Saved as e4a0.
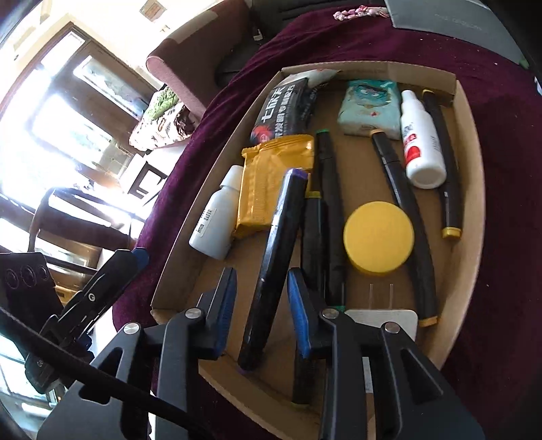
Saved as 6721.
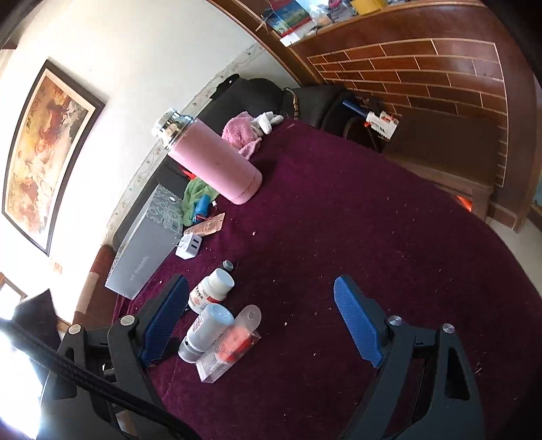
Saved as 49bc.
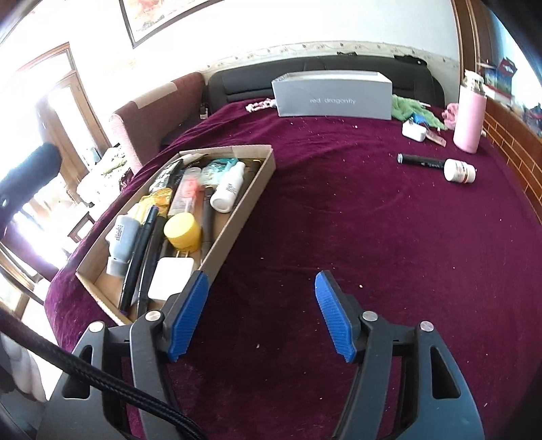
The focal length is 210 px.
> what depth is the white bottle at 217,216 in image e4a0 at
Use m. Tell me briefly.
0.148m, roughly.
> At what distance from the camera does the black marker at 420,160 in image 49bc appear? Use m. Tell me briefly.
Close to 0.247m.
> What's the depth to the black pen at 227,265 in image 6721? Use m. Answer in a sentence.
It's 0.244m away.
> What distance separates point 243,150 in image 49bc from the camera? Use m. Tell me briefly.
Approximately 0.315m.
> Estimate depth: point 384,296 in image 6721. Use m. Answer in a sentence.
It's roughly 0.114m from the lens.
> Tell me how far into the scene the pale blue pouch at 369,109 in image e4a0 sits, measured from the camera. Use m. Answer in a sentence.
That's 0.131m.
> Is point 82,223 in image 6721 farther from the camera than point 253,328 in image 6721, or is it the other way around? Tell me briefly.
Farther: point 82,223 in image 6721
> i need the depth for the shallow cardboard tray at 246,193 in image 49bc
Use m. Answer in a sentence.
I'd say 0.233m.
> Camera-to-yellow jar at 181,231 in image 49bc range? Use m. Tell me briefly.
About 0.213m.
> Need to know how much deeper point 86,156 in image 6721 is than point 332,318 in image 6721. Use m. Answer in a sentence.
That's about 1.065m.
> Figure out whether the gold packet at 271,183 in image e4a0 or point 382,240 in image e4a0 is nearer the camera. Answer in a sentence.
Point 382,240 in image e4a0 is closest.
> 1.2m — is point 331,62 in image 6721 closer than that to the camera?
yes
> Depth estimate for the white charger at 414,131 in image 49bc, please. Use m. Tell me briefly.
Approximately 0.295m.
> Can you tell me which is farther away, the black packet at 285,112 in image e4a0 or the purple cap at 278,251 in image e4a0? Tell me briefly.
Farther: the black packet
